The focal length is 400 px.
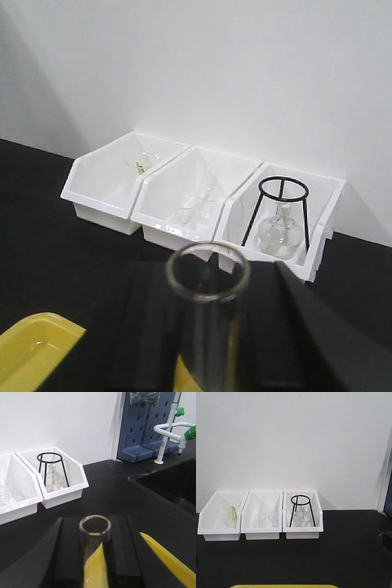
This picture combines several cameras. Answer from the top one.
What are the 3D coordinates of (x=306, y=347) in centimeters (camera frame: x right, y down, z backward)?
(2.2, 3.0, -8.0)

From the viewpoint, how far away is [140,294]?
103 millimetres

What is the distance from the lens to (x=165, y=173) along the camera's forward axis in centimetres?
76.1

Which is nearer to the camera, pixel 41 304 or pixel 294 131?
pixel 41 304

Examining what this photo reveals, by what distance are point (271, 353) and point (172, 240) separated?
630 millimetres

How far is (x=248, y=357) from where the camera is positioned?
0.08 metres

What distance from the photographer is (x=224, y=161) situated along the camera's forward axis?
0.84 meters

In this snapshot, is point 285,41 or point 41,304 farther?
point 285,41

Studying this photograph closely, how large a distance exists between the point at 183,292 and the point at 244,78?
0.71 meters

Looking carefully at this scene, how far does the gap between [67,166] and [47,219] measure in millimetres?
249

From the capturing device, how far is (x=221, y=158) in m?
0.84

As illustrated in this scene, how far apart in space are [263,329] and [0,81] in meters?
1.15

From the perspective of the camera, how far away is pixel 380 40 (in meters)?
0.62

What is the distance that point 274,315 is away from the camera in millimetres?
96

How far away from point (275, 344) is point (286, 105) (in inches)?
27.33

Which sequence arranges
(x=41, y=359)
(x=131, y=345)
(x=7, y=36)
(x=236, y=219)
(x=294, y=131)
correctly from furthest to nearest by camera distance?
(x=7, y=36), (x=294, y=131), (x=236, y=219), (x=41, y=359), (x=131, y=345)

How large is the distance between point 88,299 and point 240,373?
0.57 m

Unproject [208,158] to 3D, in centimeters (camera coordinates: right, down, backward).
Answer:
(2.7, -7.9, -85.4)

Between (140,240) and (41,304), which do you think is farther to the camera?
(140,240)

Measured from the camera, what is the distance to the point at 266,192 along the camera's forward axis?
69.1cm

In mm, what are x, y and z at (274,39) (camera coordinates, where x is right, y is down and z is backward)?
(137, -273, -695)

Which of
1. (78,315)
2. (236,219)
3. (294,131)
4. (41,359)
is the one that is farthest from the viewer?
(294,131)

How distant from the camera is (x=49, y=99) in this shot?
101.0 cm
